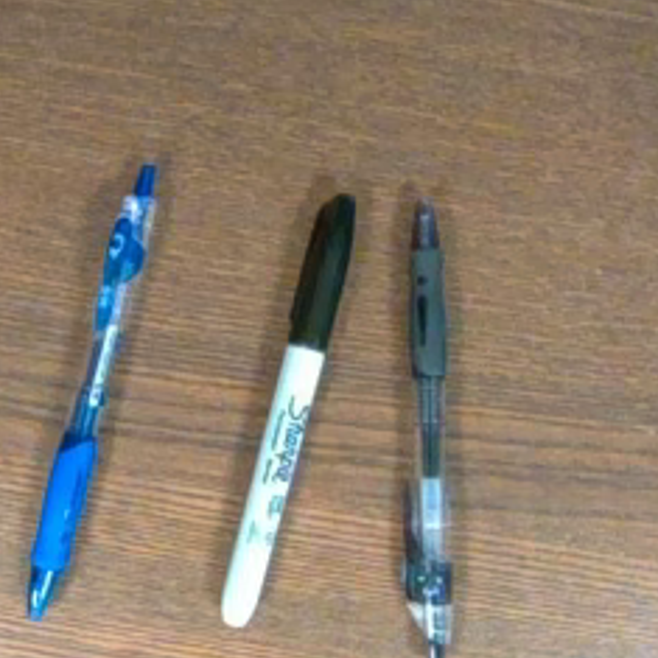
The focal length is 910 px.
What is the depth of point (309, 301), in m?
0.284
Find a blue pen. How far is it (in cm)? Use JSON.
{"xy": [71, 480], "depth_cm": 27.6}
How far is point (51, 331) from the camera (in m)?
0.293
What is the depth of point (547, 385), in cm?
29.1
